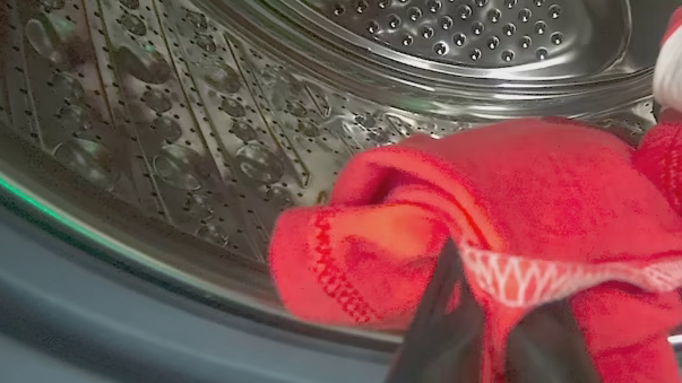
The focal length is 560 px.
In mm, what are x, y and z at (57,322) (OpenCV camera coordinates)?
(-67, 31, 156)

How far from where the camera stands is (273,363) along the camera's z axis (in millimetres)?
179

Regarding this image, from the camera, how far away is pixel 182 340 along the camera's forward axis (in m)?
0.17

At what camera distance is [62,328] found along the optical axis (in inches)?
6.14

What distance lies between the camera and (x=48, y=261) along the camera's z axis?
16.3cm

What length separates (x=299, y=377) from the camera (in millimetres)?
179

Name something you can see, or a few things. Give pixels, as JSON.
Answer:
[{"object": "clothes", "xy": [550, 194]}]

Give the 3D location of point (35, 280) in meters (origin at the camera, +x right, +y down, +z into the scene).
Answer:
(-0.072, 0.021, 0.157)

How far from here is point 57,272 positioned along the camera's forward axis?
16.2 cm

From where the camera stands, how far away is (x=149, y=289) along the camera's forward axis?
17.7cm

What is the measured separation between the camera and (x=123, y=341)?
16.3 centimetres
